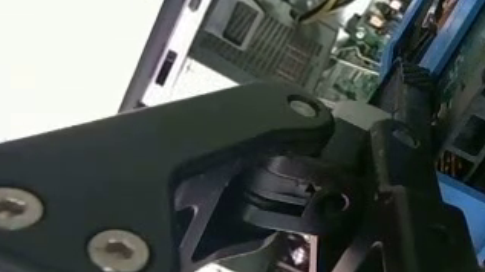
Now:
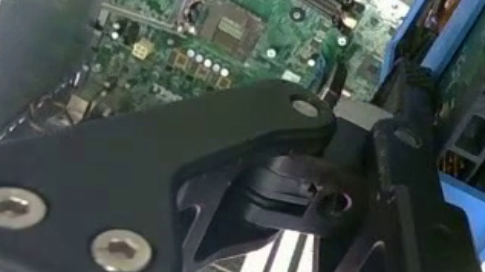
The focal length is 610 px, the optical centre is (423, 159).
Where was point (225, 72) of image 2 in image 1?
hidden
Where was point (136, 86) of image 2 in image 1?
hidden
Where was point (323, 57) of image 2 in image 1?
out of view
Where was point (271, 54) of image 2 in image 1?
hidden
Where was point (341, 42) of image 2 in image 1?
out of view
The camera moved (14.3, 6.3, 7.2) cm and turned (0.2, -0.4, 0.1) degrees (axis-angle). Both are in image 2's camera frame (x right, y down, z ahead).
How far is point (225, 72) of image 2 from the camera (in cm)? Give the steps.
Match in image 1: hidden, so can't triangulate
Depth ≈ 48.1 cm
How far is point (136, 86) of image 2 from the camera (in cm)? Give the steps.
Match in image 1: hidden, so can't triangulate
Depth ≈ 49.6 cm
